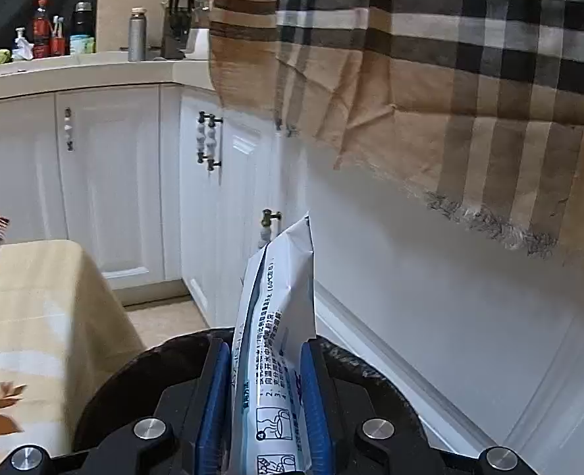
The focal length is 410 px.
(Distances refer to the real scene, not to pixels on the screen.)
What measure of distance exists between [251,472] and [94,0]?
5.684 feet

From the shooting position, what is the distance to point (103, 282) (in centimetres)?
38.5

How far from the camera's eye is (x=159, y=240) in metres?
1.225

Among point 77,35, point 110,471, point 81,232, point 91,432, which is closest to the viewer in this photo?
point 110,471

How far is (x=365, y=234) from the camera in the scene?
464 millimetres

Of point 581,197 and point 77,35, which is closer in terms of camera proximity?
point 581,197

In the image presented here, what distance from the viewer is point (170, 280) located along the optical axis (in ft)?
4.296

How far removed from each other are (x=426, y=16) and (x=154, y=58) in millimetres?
1415

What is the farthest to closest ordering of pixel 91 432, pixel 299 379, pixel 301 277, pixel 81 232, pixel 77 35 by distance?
1. pixel 77 35
2. pixel 81 232
3. pixel 91 432
4. pixel 301 277
5. pixel 299 379

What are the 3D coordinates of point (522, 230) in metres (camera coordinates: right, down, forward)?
(0.154, -0.006, 0.241)

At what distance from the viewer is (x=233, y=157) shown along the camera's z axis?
2.532 feet

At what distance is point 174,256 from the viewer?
4.187 feet

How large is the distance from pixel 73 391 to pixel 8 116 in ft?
3.162

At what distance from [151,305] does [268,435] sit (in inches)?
50.99

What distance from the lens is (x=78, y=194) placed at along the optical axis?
103.3 centimetres

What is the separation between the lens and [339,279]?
519 mm

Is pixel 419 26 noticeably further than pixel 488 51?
Yes

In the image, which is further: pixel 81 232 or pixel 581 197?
pixel 81 232

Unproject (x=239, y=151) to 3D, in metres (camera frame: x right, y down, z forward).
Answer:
(-0.098, -0.161, 0.748)

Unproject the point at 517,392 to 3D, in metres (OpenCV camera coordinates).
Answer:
(0.198, 0.132, 0.296)

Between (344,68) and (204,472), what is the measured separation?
352 mm

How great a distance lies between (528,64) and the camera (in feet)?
0.682
